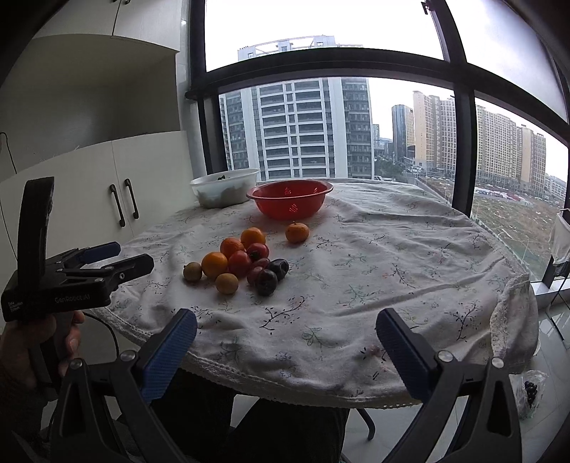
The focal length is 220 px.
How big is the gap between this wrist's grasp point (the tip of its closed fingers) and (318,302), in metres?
0.103

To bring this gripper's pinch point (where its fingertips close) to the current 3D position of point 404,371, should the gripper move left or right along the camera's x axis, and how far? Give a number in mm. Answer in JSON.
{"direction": "right", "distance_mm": 49}

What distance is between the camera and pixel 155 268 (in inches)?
12.75

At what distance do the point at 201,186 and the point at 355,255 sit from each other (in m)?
0.464

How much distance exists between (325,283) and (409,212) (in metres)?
0.348

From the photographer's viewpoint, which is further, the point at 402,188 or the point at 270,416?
the point at 402,188

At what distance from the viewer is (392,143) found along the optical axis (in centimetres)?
78.1

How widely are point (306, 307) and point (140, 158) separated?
702 millimetres

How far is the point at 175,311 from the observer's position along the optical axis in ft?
0.689

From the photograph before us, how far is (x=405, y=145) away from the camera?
76.7 centimetres

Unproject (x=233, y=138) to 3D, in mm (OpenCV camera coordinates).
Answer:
(-249, -514, 926)

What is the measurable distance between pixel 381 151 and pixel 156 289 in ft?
3.064

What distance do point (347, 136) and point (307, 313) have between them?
0.849 meters

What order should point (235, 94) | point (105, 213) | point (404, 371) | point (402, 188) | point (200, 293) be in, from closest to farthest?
point (404, 371)
point (200, 293)
point (105, 213)
point (402, 188)
point (235, 94)

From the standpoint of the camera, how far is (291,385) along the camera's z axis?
14.7 centimetres

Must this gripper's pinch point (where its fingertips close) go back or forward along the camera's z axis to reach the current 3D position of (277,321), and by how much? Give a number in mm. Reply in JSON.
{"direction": "forward", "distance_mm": 79}

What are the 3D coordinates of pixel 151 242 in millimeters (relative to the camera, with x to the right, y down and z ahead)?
(-309, -11, 434)

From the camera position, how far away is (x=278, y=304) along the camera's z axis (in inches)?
9.17

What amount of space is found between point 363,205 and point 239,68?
0.747 meters

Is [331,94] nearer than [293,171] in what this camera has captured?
Yes

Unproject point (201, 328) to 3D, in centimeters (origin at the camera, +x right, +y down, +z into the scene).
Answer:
(-8.4, 8.2, 19.7)

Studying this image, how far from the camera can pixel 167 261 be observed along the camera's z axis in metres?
0.345

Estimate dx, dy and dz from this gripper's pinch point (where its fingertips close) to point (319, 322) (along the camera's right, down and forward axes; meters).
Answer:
(0.031, 0.036, 0.071)

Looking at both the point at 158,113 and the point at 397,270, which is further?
the point at 158,113

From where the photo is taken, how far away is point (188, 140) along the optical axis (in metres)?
0.813

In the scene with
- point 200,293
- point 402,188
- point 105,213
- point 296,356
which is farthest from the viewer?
point 402,188

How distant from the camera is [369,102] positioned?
0.718 m
